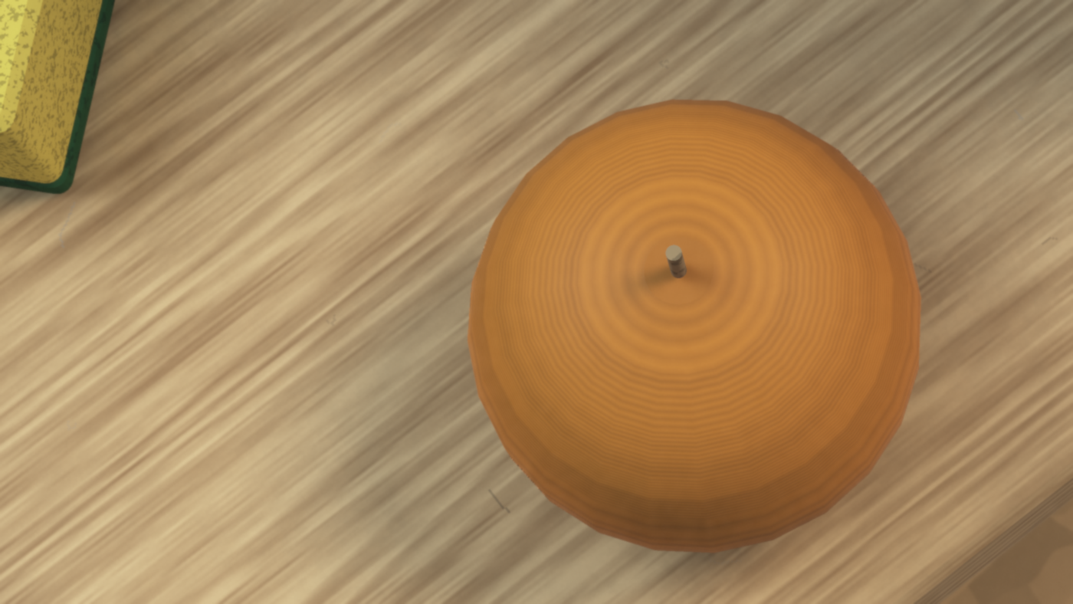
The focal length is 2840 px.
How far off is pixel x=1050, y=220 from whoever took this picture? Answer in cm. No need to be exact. 51
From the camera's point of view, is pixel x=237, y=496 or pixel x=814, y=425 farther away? pixel x=237, y=496
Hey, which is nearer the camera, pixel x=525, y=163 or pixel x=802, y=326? pixel x=802, y=326
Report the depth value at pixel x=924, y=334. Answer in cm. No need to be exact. 51
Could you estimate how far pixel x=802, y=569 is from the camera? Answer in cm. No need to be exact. 50
